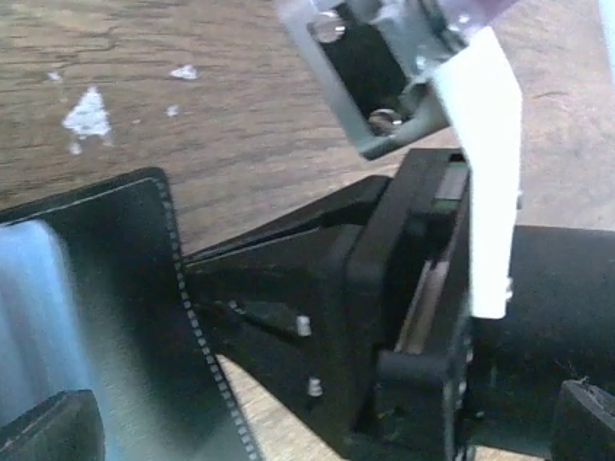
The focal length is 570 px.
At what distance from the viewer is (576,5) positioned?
0.550m

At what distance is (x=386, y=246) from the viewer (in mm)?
129

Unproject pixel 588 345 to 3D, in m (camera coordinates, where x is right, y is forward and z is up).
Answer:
(0.057, 0.115, -0.023)

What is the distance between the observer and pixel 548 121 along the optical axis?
46.1 cm

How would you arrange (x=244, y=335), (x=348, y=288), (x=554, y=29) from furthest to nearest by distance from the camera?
(x=554, y=29) > (x=244, y=335) > (x=348, y=288)

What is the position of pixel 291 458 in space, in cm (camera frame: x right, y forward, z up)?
(-0.6, 22.5, -8.9)

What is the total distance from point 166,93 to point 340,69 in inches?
4.46

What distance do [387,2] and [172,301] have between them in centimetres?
11.0

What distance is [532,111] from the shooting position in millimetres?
437

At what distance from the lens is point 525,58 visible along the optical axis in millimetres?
438

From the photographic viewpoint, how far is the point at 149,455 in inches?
6.36

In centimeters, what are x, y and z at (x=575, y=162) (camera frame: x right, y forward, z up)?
(23.7, 49.5, 6.1)

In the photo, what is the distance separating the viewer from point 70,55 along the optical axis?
0.176m

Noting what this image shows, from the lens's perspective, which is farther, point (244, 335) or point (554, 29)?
point (554, 29)

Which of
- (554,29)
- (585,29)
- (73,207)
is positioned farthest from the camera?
(585,29)

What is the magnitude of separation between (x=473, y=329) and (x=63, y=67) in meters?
0.141

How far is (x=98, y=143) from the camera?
0.180 meters

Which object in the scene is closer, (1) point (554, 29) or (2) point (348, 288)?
(2) point (348, 288)

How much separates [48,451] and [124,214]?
0.091 meters

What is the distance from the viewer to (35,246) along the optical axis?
133mm

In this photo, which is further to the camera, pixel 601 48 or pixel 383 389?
pixel 601 48

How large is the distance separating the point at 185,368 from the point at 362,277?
0.252ft

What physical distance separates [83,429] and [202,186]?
4.98 inches
